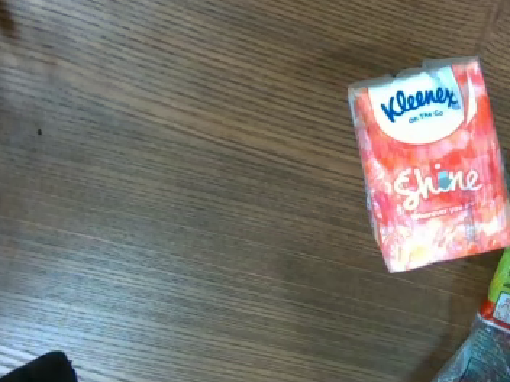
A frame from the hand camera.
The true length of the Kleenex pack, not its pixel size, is 7.4 cm.
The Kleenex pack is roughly 5.2 cm across.
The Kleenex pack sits 17.6 cm from the camera.
